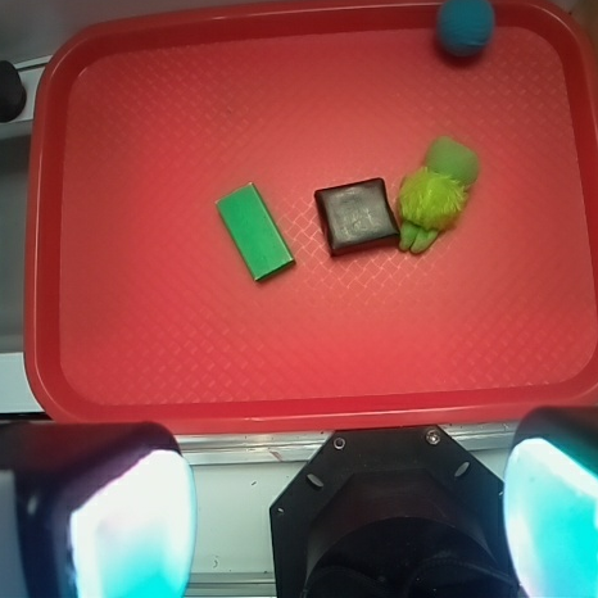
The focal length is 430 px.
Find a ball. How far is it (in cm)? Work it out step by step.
Pixel: (466, 23)
Opposite edges: (436, 25), (494, 25)
Size in pixels = 494 - 436 = 58 px
True size ~ 4.1 cm
Distance = focal length * true size / size in pixels = 430 * 4.1 / 58 = 30.4 cm
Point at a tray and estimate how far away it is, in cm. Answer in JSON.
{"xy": [135, 111], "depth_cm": 30.2}
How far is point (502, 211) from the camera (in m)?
0.296
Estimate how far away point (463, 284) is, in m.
0.291
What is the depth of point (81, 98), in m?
0.304
